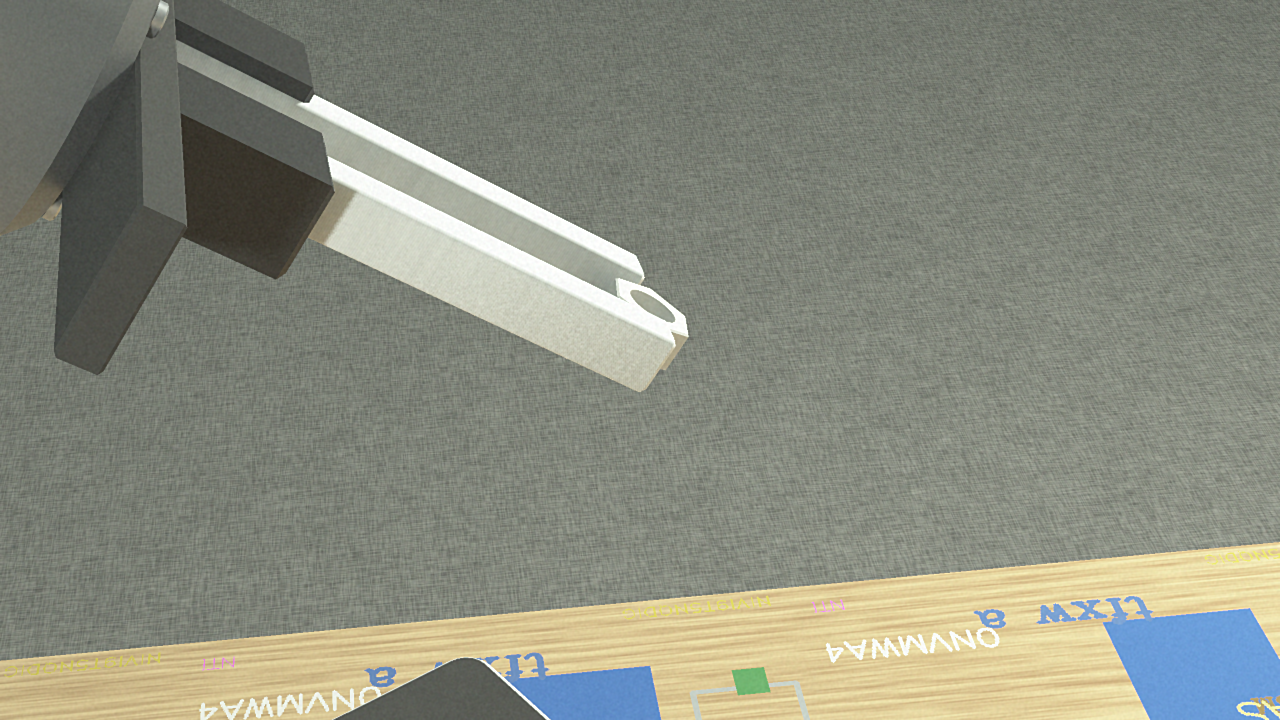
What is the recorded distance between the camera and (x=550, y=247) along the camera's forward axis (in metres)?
0.326

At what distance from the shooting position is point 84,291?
0.775ft

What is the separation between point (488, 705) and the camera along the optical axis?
73.4cm

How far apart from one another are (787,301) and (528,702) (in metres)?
1.503

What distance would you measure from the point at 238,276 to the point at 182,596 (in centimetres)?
53.8

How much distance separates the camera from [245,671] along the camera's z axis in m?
0.762

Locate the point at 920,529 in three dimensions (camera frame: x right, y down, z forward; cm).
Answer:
(24.8, 15.0, 188.7)

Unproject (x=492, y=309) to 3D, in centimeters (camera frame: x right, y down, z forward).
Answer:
(-2.1, -0.7, 30.4)

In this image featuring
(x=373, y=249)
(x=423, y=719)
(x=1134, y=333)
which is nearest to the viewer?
(x=373, y=249)

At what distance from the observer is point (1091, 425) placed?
79.50 inches

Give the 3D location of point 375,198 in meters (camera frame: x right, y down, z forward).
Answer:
(-0.036, -0.022, 0.292)

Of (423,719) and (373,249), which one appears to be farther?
(423,719)

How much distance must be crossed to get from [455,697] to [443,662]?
1.18 inches

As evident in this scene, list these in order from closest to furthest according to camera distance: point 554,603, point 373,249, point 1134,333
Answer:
point 373,249 < point 554,603 < point 1134,333

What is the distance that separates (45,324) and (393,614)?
61.9 cm

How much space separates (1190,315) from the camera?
2.183 meters

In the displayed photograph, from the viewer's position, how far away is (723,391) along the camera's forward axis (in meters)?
2.075

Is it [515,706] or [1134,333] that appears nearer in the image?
[515,706]

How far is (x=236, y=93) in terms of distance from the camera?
286mm

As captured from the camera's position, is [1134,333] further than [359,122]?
Yes

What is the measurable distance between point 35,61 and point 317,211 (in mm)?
41

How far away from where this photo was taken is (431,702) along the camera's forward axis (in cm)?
73.5

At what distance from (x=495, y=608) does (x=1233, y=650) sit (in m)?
1.093
